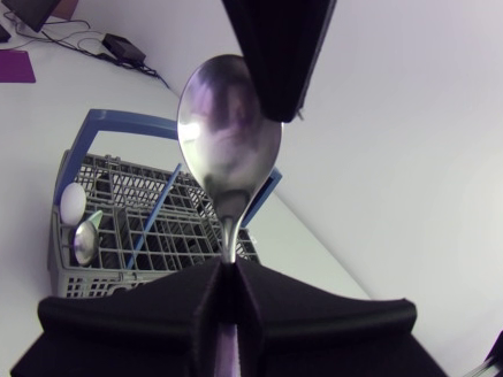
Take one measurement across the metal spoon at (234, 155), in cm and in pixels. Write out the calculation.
Real size ≈ 4.0 cm
Opposite edges: (190, 172), (280, 138)
Apparent size = √((280 - 190)² + (172 - 138)²) = 96 px
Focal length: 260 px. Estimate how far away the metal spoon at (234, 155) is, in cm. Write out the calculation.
Distance from the camera = focal length · real size / apparent size = 260 · 4.0 / 96 = 10.8 cm
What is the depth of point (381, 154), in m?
0.624
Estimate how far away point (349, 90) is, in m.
0.641
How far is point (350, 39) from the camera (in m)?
0.604
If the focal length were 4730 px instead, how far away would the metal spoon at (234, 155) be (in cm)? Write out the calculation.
Distance from the camera = focal length · real size / apparent size = 4730 · 4.0 / 96 = 197.1 cm
